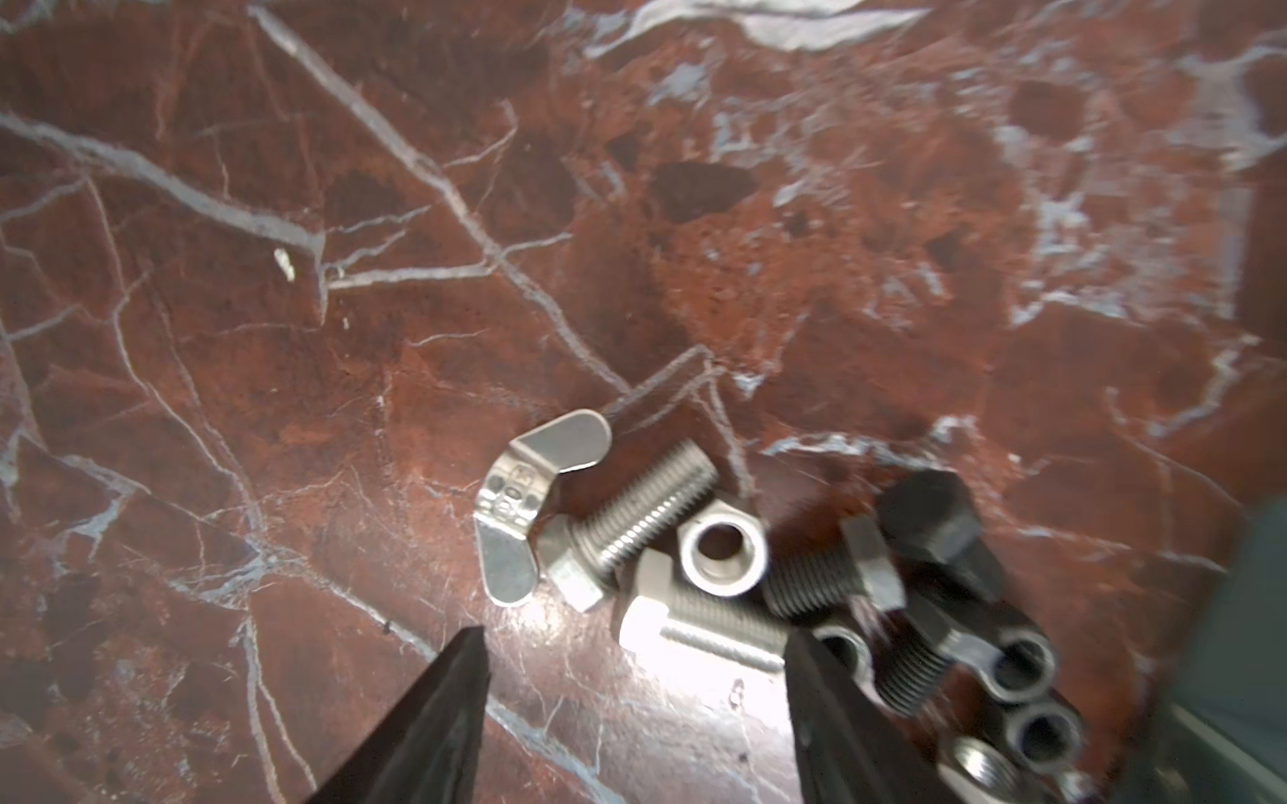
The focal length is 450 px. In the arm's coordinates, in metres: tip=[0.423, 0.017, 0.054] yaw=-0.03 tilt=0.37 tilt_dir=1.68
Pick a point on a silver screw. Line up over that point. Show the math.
Silver screw: at (648, 516)
Spot straight below the gripper: (641, 605)
Error right in the image: about 0.001 m
Error up in the image: about 0.019 m
Image right, in the arm's axes = (cos(yaw), sin(yaw)) = (cos(-0.03), sin(-0.03)) = (1.000, -0.030)
Image up, in the arm's axes = (-sin(yaw), cos(yaw)) = (0.030, 1.000)
Move = error right * image right + error up * image up = 0.001 * (1.000, -0.030) + 0.019 * (0.030, 1.000) = (0.002, 0.019) m
Goal = tip + move = (0.423, 0.017) + (0.002, 0.019) = (0.425, 0.036) m
Length of the move = sqrt(0.002^2 + 0.019^2) = 0.019 m
Already lined up (within 0.02 m)? 0.019 < 0.02, so yes
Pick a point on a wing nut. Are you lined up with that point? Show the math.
Wing nut: at (516, 500)
Spot straight below the gripper: (641, 605)
Error right in the image: about -0.035 m
Error up in the image: about 0.021 m
Image right, in the arm's axes = (cos(yaw), sin(yaw)) = (cos(-0.03), sin(-0.03)) = (1.000, -0.030)
Image up, in the arm's axes = (-sin(yaw), cos(yaw)) = (0.030, 1.000)
Move = error right * image right + error up * image up = -0.035 * (1.000, -0.030) + 0.021 * (0.030, 1.000) = (-0.034, 0.022) m
Goal = tip + move = (0.423, 0.017) + (-0.034, 0.022) = (0.389, 0.039) m
Length of the move = sqrt((-0.034)^2 + 0.022^2) = 0.040 m
Lined up (within 0.02 m)? 0.040 >= 0.02, so no
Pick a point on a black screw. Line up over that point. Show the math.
Black screw: at (934, 528)
Spot straight below the gripper: (641, 605)
Error right in the image: about 0.071 m
Error up in the image: about 0.019 m
Image right, in the arm's axes = (cos(yaw), sin(yaw)) = (cos(-0.03), sin(-0.03)) = (1.000, -0.030)
Image up, in the arm's axes = (-sin(yaw), cos(yaw)) = (0.030, 1.000)
Move = error right * image right + error up * image up = 0.071 * (1.000, -0.030) + 0.019 * (0.030, 1.000) = (0.072, 0.017) m
Goal = tip + move = (0.423, 0.017) + (0.072, 0.017) = (0.495, 0.034) m
Length of the move = sqrt(0.072^2 + 0.017^2) = 0.074 m
Already lined up (within 0.02 m)? 0.074 >= 0.02, so no
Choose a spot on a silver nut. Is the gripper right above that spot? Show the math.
Silver nut: at (723, 554)
Spot straight below the gripper: (641, 605)
Error right in the image: about 0.023 m
Error up in the image: about 0.005 m
Image right, in the arm's axes = (cos(yaw), sin(yaw)) = (cos(-0.03), sin(-0.03)) = (1.000, -0.030)
Image up, in the arm's axes = (-sin(yaw), cos(yaw)) = (0.030, 1.000)
Move = error right * image right + error up * image up = 0.023 * (1.000, -0.030) + 0.005 * (0.030, 1.000) = (0.023, 0.004) m
Goal = tip + move = (0.423, 0.017) + (0.023, 0.004) = (0.446, 0.021) m
Length of the move = sqrt(0.023^2 + 0.004^2) = 0.023 m
Lined up (within 0.02 m)? 0.023 >= 0.02, so no
